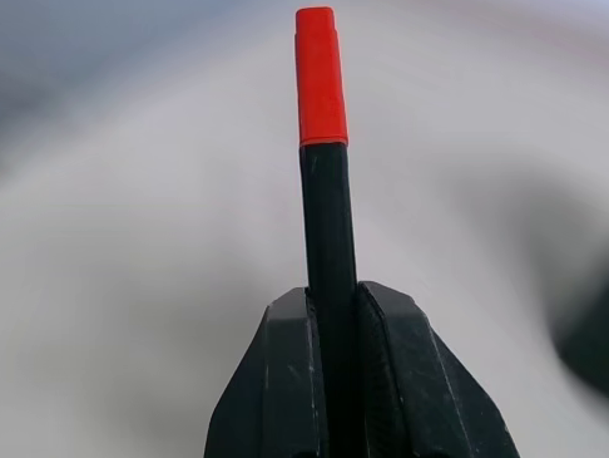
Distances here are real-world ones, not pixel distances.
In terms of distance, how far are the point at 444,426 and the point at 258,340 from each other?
0.098 feet

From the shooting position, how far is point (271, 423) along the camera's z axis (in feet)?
0.195

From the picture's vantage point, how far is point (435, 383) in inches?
2.52

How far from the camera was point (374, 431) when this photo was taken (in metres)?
0.071

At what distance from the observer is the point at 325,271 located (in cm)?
9.2

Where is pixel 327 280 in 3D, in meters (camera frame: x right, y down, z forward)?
(0.004, 0.010, 0.091)

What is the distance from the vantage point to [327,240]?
0.094 metres

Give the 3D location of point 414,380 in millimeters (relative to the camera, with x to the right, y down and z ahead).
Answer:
(14, 20, 64)

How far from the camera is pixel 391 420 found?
6.1 centimetres

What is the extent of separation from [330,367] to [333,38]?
0.073 meters

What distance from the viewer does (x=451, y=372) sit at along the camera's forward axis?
0.067m

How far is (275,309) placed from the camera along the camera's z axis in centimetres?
8.8

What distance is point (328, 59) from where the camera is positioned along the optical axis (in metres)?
0.111

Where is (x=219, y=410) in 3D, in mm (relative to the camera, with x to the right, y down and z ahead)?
(-11, 24, 63)
